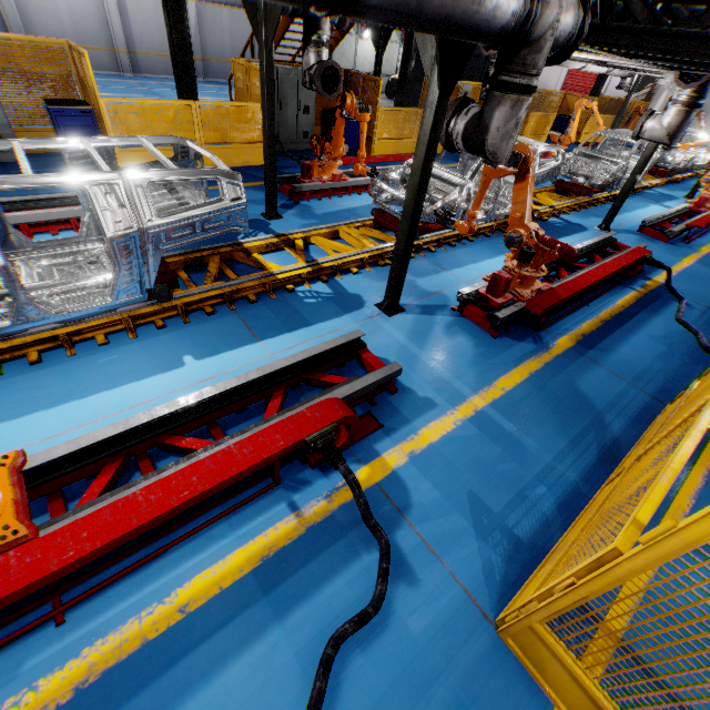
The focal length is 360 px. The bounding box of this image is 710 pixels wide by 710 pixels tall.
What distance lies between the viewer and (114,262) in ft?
12.6

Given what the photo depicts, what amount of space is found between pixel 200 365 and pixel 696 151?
2168 centimetres

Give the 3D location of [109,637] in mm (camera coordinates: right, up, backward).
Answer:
(-1630, -1873, -2355)

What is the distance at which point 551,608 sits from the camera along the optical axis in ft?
6.89

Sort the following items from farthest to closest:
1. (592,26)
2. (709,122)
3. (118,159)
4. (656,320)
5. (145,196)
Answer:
(709,122)
(118,159)
(656,320)
(592,26)
(145,196)

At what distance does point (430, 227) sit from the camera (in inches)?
294

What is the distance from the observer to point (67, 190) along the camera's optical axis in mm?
7469

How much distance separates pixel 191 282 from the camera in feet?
17.7

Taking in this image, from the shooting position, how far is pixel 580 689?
7.14 feet

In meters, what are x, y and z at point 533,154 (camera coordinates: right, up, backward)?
(2.68, 3.01, -5.34)

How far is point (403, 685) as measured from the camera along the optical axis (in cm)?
236

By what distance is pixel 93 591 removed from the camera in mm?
2496

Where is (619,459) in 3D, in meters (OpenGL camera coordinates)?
(2.97, -1.18, -3.98)

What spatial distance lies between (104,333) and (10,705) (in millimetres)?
3511

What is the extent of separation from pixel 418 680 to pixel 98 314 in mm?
4674

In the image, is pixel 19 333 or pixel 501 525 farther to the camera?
pixel 19 333

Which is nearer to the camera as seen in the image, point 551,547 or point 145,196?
point 551,547

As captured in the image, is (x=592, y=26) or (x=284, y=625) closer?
(x=284, y=625)

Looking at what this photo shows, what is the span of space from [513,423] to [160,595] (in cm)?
377

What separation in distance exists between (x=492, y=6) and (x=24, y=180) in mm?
4244

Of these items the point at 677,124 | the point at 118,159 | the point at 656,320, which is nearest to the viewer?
the point at 656,320

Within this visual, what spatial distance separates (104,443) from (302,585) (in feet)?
6.79

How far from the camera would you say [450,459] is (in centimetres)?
371
